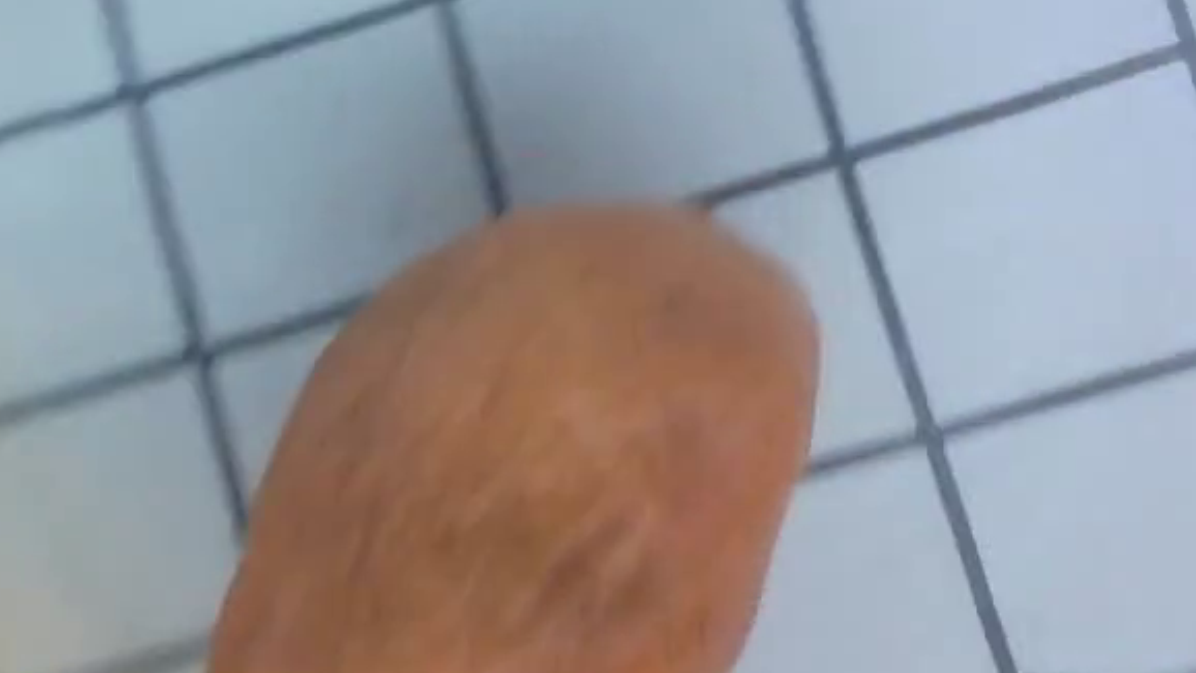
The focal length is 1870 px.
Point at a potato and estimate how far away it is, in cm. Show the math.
Pixel: (507, 547)
Opposite edges: (264, 477), (750, 631)
Size in the image = √((750 − 264)² + (631 − 477)²) = 510 px
Physical size ≈ 5.7 cm
Depth = focal length × physical size ÷ size in the image = 1870 × 5.7 ÷ 510 = 20.9 cm
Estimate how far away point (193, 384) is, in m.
0.264
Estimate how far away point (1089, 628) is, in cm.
24.3
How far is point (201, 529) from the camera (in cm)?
26.2
